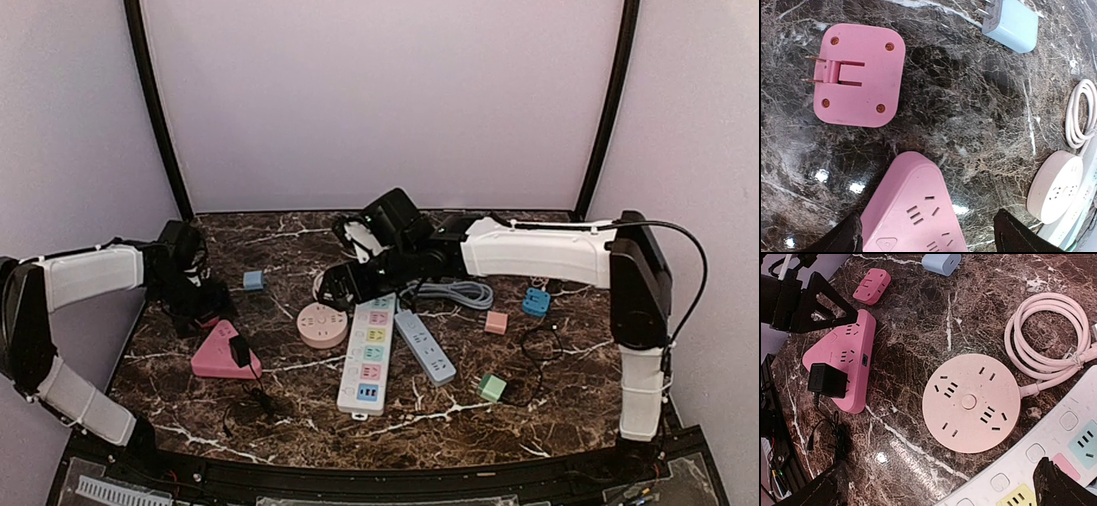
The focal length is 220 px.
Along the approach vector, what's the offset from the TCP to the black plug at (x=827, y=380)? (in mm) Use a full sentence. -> Looking down the gripper's axis, the fingertips are behind the black plug at (x=827, y=380) by 137 mm.
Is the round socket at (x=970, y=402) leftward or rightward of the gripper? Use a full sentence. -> In this image, the round socket at (x=970, y=402) sits on the gripper's right.
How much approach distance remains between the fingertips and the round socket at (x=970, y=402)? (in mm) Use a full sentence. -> The fingertips would draw level with the round socket at (x=970, y=402) after a forward move of 108 mm.
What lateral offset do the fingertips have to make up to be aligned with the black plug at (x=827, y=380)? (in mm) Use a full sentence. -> The lateral move that lines the hand up with the black plug at (x=827, y=380) is 135 mm left.
